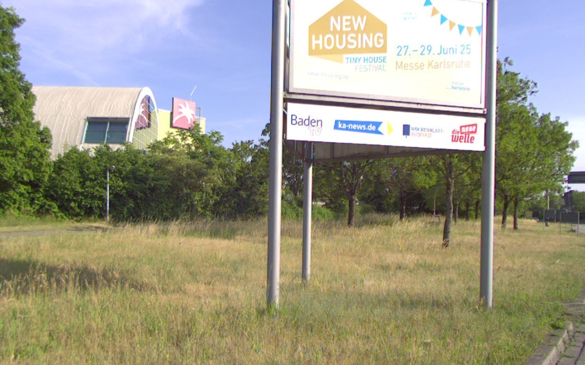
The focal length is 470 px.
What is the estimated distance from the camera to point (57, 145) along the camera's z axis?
47.9 m

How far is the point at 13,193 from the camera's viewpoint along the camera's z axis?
2646 centimetres

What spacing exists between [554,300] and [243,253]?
8.51m

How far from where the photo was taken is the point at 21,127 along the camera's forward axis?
25180 millimetres

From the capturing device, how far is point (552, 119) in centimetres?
3808

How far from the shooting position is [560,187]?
4119 centimetres

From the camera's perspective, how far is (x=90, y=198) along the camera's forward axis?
27794 mm

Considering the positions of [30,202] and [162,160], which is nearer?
[30,202]

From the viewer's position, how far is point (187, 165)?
119 feet

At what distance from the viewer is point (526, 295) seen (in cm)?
778

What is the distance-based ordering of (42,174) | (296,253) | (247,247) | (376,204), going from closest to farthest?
(296,253) < (247,247) < (42,174) < (376,204)

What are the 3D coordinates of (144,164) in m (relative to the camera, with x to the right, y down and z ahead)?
(-10.03, -1.21, 31.32)

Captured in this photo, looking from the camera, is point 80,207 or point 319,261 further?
point 80,207

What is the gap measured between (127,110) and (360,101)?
48993mm

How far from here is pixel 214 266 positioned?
11.5 meters

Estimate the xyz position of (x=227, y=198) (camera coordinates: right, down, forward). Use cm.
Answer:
(-554, 126, 3943)

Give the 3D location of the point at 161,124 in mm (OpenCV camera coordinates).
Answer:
(-18390, -7875, 65458)

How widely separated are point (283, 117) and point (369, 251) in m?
11.4

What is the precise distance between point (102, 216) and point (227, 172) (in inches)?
533

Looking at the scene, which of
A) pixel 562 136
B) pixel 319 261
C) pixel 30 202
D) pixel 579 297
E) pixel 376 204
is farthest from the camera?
pixel 376 204

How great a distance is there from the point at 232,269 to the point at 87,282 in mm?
3922

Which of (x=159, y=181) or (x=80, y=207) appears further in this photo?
(x=159, y=181)

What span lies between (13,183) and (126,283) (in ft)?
75.6
